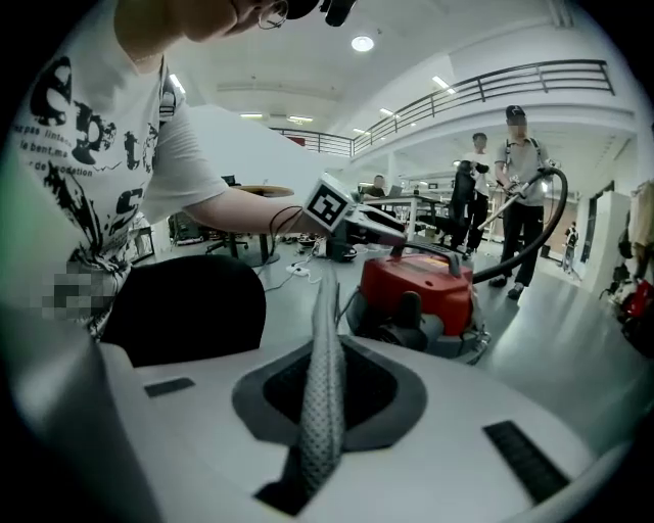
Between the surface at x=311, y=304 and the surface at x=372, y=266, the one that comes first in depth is the surface at x=372, y=266.
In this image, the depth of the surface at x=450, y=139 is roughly 2.45 metres.
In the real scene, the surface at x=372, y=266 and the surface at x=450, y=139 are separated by 4.37 metres, point to point.
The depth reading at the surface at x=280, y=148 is 3.27 metres.
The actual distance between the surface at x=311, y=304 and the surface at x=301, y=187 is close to 3.90 metres.
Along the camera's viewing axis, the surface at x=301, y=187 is 3.99 metres out.
